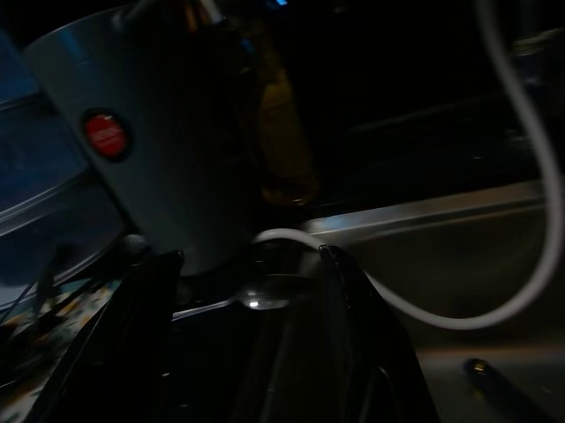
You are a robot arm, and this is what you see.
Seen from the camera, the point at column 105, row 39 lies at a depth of 26.1 cm.
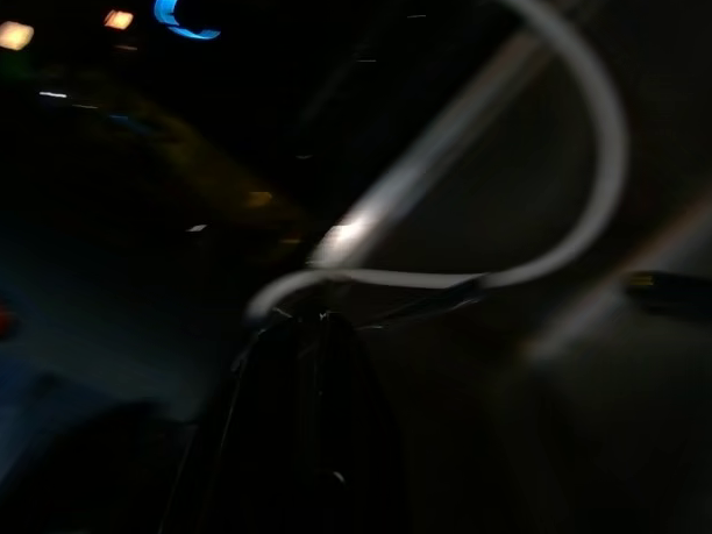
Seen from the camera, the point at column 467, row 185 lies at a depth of 35.5 cm.
